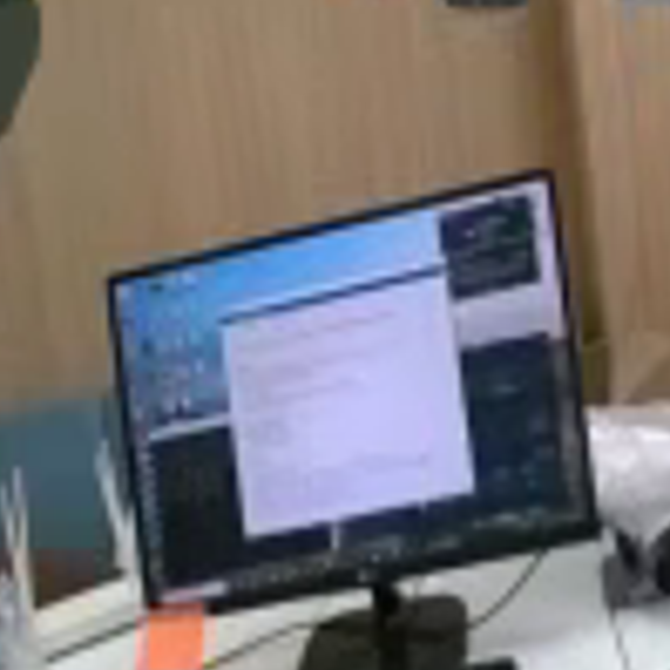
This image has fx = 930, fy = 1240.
Operator: Figure out whether the surface at (497, 510) or the surface at (470, 145) is nearer the camera. Answer in a sentence.
Robot: Between the surface at (470, 145) and the surface at (497, 510), the one that comes first in depth is the surface at (497, 510).
Operator: Of the surface at (98, 145) and the surface at (253, 531), which one is farther from the camera? Answer in a sentence.
Robot: Checking the surface at (253, 531) against the surface at (98, 145), the farther from the camera turns out to be the surface at (98, 145).
Operator: How far are the surface at (253, 531) and the surface at (98, 145) from each other? Answer in a sentence.
Robot: The estimated distance from the surface at (98, 145) to the surface at (253, 531) is 1.82 m.
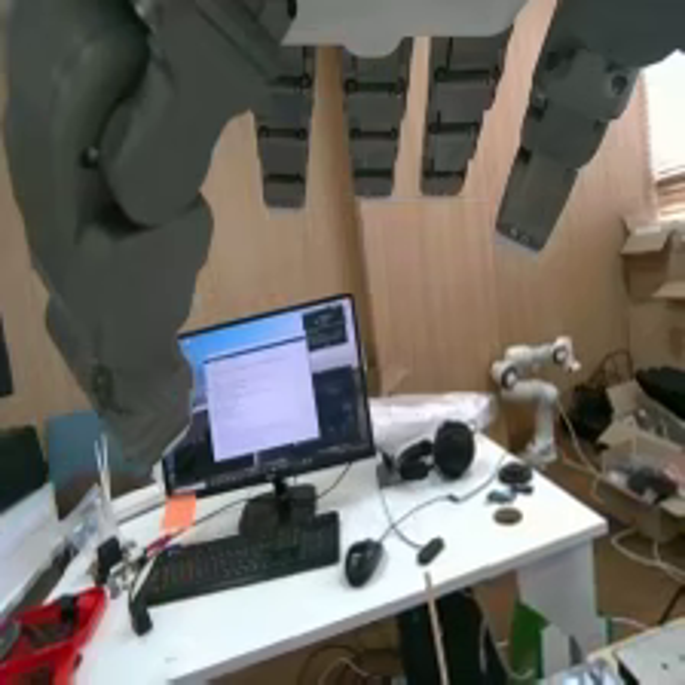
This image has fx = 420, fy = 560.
Operator: Figure out whether the surface at (637, 613) or the surface at (631, 396) is nearer the camera. Answer in a sentence.
Robot: Between the surface at (631, 396) and the surface at (637, 613), the one that comes first in depth is the surface at (637, 613).
Operator: Of the surface at (240, 524) and the surface at (643, 249), which one is farther from the camera? Answer in a sentence.
Robot: Checking the surface at (643, 249) against the surface at (240, 524), the farther from the camera turns out to be the surface at (643, 249).
Operator: How far are the surface at (411, 142) and the surface at (643, 249) from each other? Answer in a sentence.
Robot: The estimated distance from the surface at (643, 249) to the surface at (411, 142) is 1.76 m.
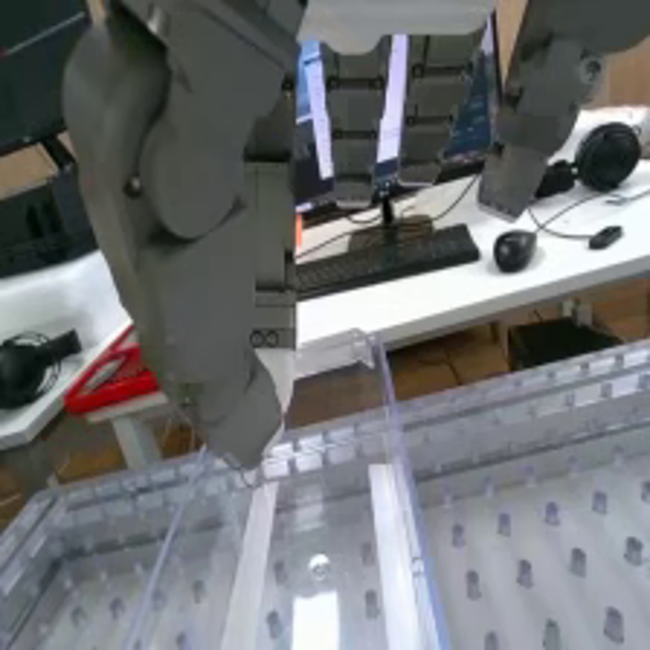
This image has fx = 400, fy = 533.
Operator: Figure out whether the surface at (68, 372) or the surface at (407, 210) is nearer the camera. Answer in a sentence.
Robot: Between the surface at (407, 210) and the surface at (68, 372), the one that comes first in depth is the surface at (68, 372).
Operator: Of the surface at (474, 126) and the surface at (457, 280), which one is farther from the camera? Answer in a sentence.
Robot: Checking the surface at (457, 280) against the surface at (474, 126), the farther from the camera turns out to be the surface at (474, 126).
Operator: How far are the surface at (474, 126) and the surface at (68, 372) from each other? Answer in a sentence.
Robot: The estimated distance from the surface at (68, 372) to the surface at (474, 126) is 0.91 m.
